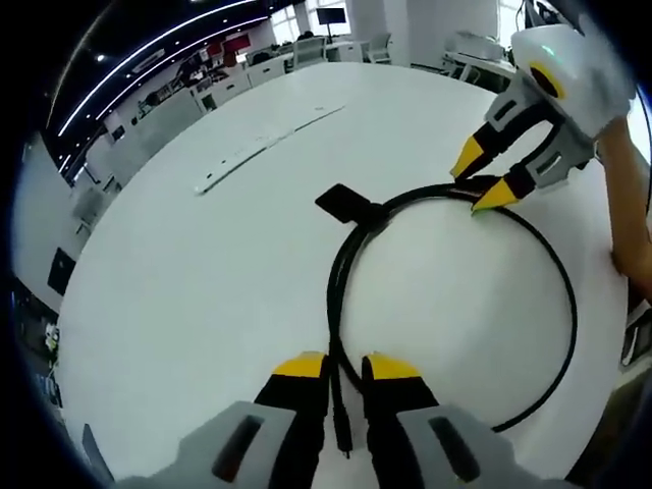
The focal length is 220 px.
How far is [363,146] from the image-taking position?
0.263m

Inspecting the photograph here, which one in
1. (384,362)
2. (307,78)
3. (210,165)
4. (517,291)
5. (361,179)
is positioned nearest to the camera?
(384,362)

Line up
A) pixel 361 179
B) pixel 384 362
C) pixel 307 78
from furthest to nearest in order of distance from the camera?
pixel 307 78 > pixel 361 179 > pixel 384 362

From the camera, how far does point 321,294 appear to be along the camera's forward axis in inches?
6.52

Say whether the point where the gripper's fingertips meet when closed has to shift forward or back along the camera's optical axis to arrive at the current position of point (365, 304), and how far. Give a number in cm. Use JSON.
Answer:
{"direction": "forward", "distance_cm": 3.2}

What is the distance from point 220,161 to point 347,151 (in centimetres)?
23.0

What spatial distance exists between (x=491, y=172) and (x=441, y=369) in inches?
9.31

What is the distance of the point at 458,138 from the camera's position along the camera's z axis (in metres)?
0.256

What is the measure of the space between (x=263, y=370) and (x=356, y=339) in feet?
0.248

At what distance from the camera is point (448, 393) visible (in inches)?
4.41

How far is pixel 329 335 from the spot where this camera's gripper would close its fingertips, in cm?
2.6

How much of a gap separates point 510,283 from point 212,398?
274mm

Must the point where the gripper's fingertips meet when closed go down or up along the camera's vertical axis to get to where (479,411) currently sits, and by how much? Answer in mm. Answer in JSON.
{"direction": "down", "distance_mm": 64}

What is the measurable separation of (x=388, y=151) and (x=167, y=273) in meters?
0.321

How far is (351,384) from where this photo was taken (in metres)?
0.123

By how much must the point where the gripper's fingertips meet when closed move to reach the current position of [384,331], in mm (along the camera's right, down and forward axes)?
(33, 6, 20)

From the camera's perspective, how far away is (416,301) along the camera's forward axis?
0.152 meters

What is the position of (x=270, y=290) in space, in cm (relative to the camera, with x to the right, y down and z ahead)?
(-6.1, 3.3, 17.3)

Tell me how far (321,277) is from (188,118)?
83.47 inches

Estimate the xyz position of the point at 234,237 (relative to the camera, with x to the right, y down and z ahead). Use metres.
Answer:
(-0.115, -0.015, 0.211)

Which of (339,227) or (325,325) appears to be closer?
(325,325)

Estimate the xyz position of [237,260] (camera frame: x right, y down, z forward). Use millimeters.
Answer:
(-103, 8, 195)

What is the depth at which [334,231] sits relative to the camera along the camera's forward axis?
195 mm

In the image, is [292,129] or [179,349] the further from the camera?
[292,129]

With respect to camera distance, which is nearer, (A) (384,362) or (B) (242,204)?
(A) (384,362)

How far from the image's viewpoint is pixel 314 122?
1.067 feet

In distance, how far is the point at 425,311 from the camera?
0.147 m
